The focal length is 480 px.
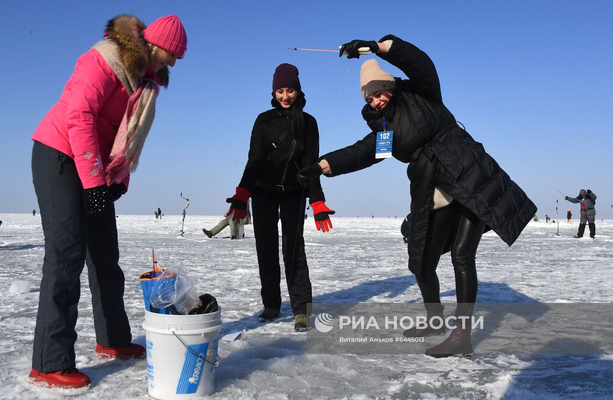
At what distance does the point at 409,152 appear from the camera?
9.88ft

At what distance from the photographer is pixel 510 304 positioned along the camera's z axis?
4574mm

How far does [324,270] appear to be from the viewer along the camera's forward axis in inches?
280

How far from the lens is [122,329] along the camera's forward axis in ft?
9.12

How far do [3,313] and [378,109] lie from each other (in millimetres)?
3395

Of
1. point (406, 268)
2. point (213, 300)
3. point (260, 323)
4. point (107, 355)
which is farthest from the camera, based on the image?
point (406, 268)

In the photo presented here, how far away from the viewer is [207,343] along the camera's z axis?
87.0 inches

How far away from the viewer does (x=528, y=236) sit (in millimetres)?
18219

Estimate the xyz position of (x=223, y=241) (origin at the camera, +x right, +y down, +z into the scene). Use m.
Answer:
(-2.40, 1.21, 13.92)

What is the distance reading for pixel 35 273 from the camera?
6465 millimetres

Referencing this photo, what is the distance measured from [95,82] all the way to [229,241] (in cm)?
1164

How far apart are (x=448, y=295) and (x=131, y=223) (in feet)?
99.2

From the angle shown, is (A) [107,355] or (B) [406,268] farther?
(B) [406,268]

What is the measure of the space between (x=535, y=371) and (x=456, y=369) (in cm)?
41

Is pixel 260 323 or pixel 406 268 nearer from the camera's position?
pixel 260 323

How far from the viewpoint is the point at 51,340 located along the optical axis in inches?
90.9

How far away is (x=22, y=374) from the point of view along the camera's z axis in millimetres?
2404

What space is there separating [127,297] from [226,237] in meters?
11.0

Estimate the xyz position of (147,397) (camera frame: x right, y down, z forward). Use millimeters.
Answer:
(-727, 903, 2182)

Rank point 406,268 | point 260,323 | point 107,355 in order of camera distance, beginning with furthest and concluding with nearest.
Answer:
point 406,268 → point 260,323 → point 107,355

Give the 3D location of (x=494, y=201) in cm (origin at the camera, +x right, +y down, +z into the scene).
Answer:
(110, 1, 280)

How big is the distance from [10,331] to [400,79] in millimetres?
3149

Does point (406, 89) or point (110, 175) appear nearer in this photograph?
point (110, 175)
